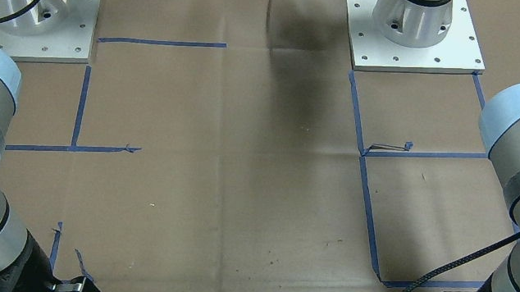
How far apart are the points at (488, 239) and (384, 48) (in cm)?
41.5
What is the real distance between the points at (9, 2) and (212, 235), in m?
0.560
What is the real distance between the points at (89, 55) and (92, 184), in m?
0.273
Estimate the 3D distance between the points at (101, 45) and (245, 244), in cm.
49.4
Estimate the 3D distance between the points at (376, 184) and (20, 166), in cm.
59.1
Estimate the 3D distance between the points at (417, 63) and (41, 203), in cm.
71.7
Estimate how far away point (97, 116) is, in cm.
99.5
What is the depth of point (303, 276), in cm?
86.7
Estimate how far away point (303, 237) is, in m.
0.903
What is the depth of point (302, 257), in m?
0.883
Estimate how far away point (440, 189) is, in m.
0.960
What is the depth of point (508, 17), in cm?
117.0
